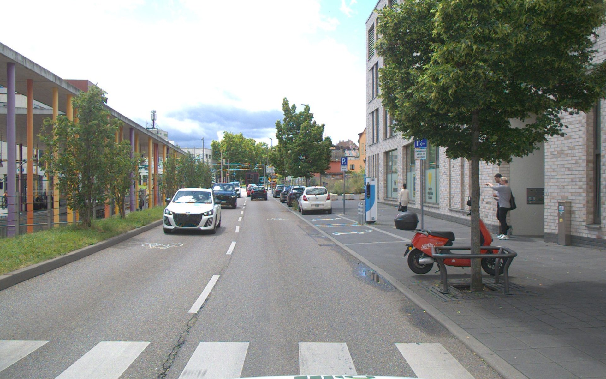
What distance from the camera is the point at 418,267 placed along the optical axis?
9.22 metres

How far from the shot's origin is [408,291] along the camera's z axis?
7.86 m

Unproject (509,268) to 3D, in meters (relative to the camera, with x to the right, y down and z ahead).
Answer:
(3.48, 1.35, 8.79)

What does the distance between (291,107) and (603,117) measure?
24326 millimetres

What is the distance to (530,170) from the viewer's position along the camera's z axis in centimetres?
1548

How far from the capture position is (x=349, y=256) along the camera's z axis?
1185 centimetres

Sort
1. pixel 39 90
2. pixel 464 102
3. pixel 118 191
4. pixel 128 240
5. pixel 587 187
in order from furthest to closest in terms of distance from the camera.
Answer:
pixel 39 90 → pixel 118 191 → pixel 128 240 → pixel 587 187 → pixel 464 102

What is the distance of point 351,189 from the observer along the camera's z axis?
56121 millimetres

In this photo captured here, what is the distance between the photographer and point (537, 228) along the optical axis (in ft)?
50.7

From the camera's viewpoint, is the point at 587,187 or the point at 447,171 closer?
the point at 587,187

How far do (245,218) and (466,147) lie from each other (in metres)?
18.1

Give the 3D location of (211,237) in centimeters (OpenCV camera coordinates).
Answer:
(-304, 152, 1609)

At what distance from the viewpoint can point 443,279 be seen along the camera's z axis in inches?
319

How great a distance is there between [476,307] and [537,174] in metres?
10.2

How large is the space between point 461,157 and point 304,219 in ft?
54.5

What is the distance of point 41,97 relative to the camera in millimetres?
25190

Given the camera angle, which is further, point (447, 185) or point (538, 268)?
point (447, 185)

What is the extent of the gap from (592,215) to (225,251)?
8.86 meters

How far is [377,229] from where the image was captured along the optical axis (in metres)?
18.0

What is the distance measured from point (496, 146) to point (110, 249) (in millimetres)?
9215

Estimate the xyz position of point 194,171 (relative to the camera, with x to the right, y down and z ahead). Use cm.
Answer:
(-900, -112, 4037)

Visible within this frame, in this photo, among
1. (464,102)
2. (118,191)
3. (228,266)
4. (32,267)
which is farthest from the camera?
(118,191)

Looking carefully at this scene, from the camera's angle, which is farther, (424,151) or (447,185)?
(447,185)
